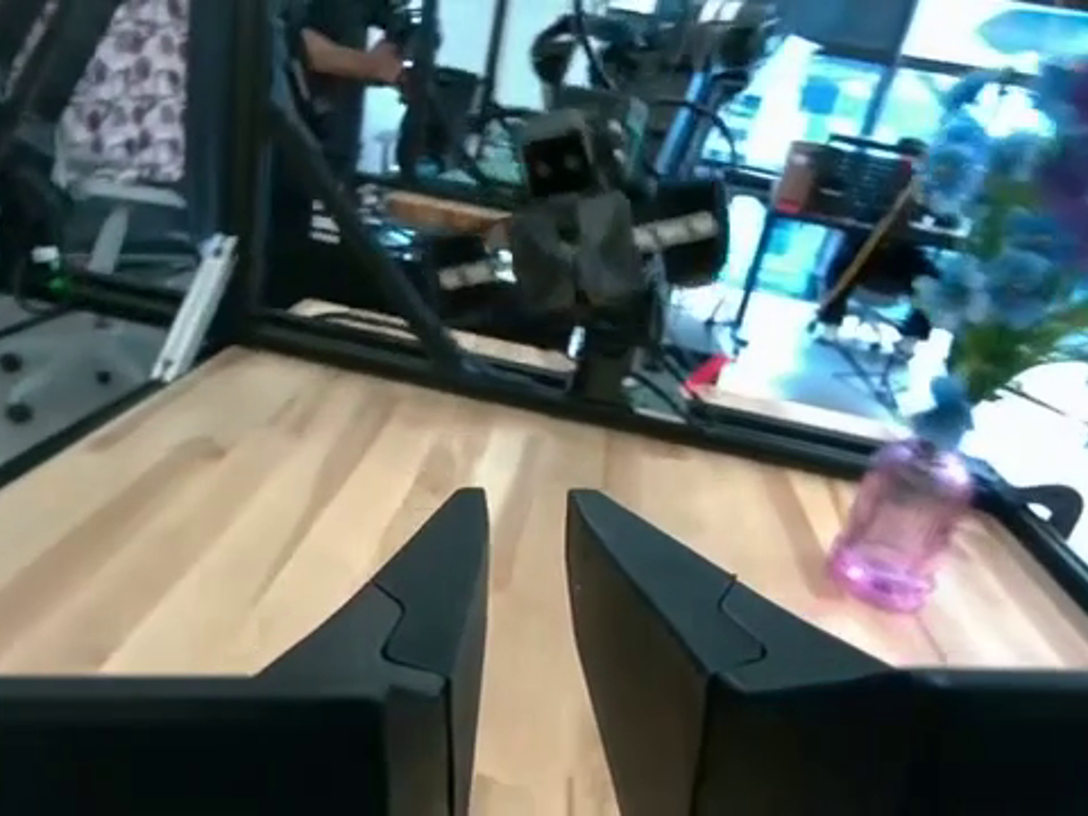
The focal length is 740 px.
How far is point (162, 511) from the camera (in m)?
0.46
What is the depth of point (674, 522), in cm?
55.2
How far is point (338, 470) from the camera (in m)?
0.54
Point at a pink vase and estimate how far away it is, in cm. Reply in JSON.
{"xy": [916, 488], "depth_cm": 47.6}
